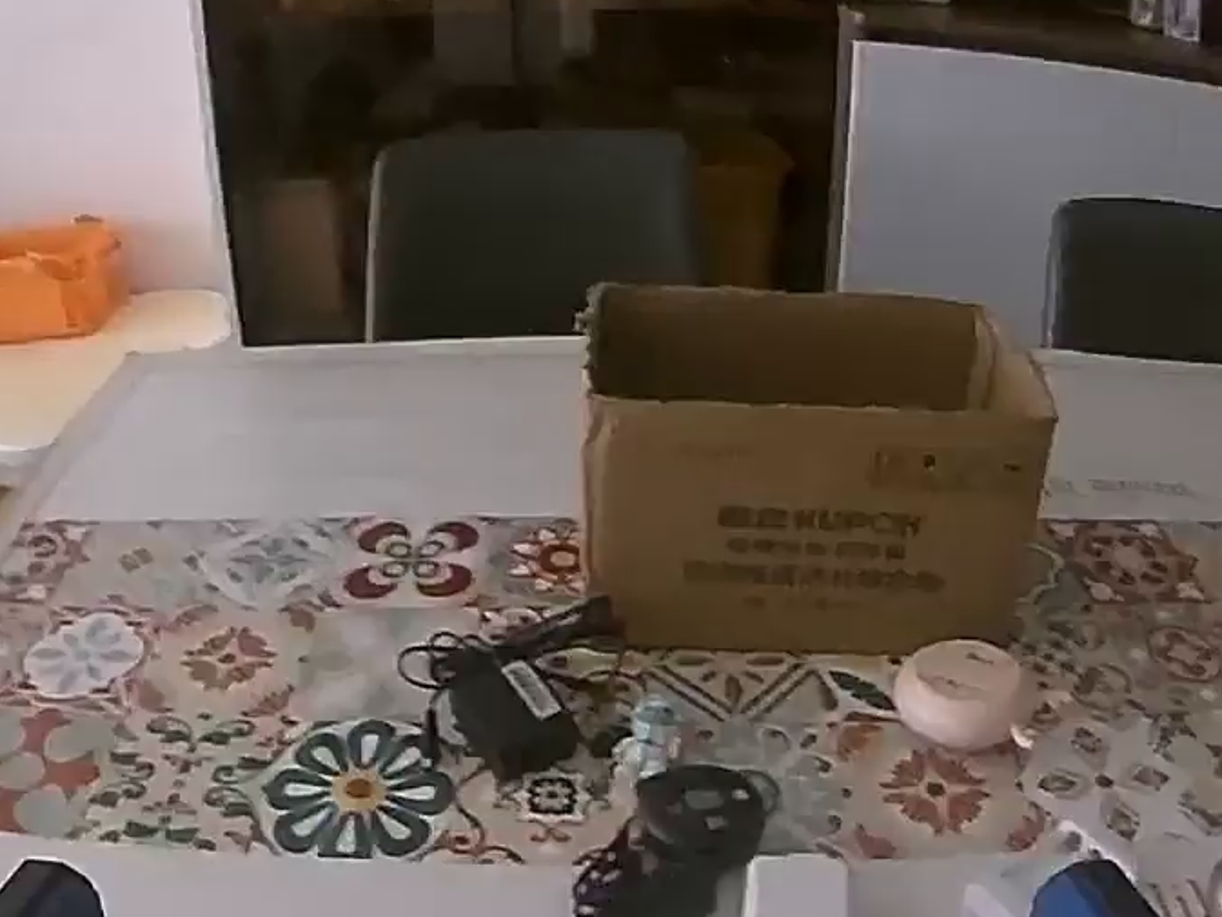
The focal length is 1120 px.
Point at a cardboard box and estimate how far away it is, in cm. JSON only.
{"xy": [796, 471], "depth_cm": 52.7}
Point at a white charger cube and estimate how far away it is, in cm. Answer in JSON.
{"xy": [796, 896], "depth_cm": 42.5}
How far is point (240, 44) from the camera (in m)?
1.376
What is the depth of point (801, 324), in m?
0.635
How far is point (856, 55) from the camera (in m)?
1.240
